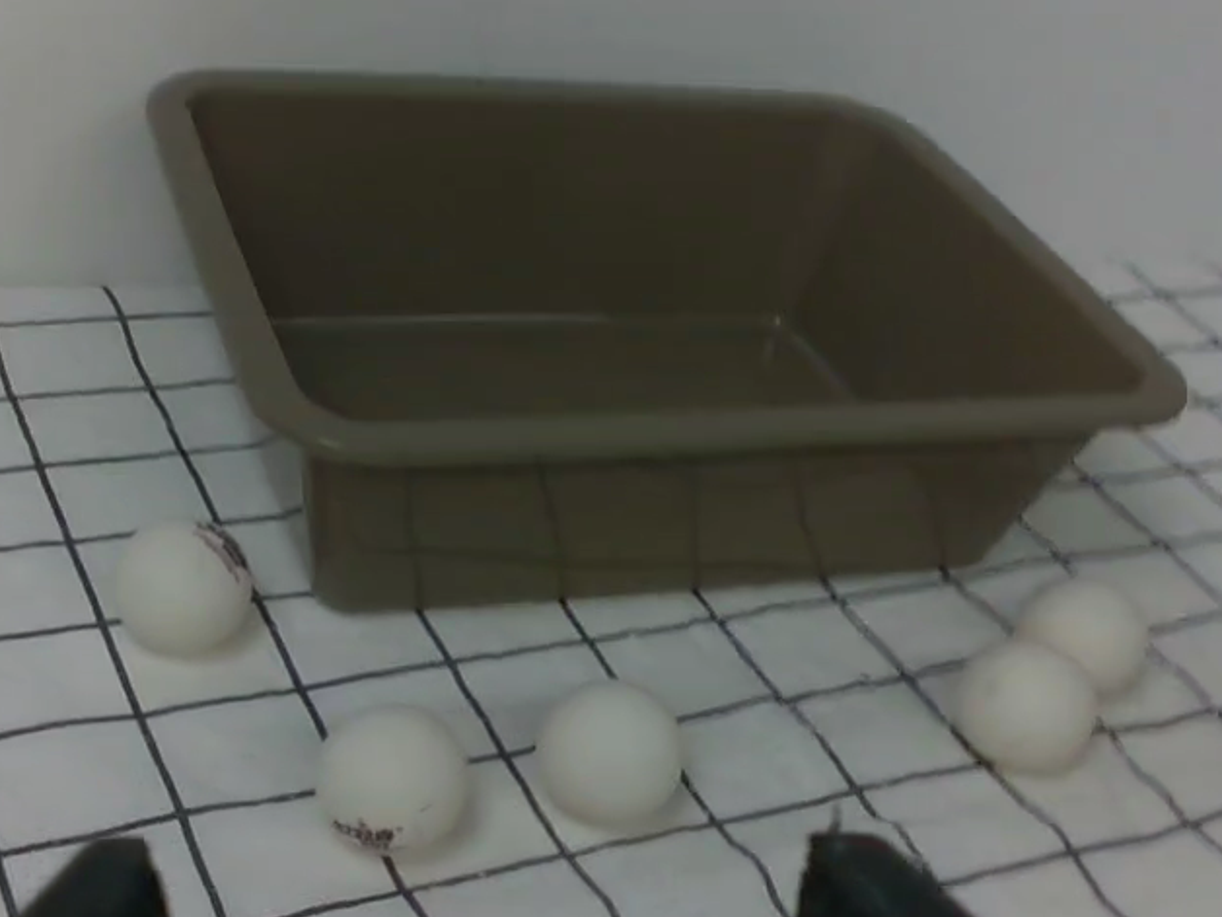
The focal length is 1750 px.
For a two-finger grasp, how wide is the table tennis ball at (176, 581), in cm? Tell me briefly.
The breadth of the table tennis ball at (176, 581) is about 4.1 centimeters.

